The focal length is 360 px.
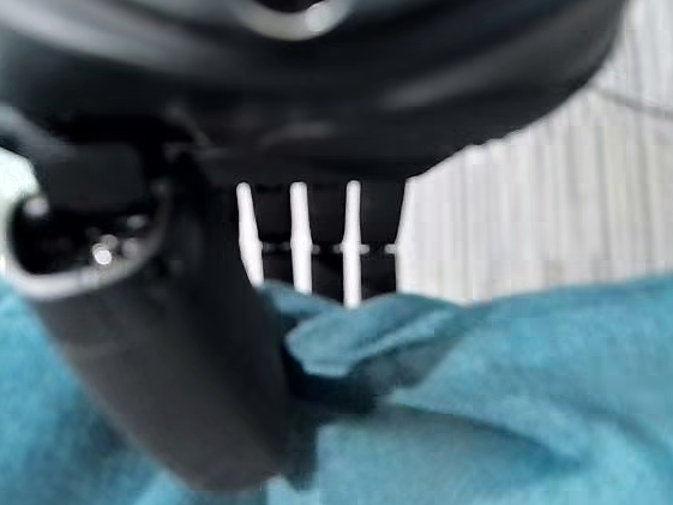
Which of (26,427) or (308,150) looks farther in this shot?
(26,427)

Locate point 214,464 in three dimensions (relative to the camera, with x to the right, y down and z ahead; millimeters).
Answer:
(-30, 51, 86)

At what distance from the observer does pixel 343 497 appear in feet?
0.272

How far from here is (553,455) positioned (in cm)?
7.6

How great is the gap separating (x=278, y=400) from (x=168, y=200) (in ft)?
0.181

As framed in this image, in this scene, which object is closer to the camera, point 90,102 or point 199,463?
point 90,102

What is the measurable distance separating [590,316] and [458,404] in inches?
1.38

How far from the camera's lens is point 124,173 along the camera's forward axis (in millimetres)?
59

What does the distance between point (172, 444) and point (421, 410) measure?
58 millimetres

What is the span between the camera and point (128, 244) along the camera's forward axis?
0.065 m

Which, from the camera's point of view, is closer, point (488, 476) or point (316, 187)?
point (488, 476)

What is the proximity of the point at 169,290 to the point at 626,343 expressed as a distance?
3.64 inches

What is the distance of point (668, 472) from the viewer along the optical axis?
7.1 centimetres

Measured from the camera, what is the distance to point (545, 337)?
0.084 metres

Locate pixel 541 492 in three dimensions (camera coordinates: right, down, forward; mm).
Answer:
(41, 48, 75)

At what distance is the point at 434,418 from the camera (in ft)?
0.274

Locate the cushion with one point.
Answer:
[475,420]

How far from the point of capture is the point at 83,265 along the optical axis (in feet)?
0.221
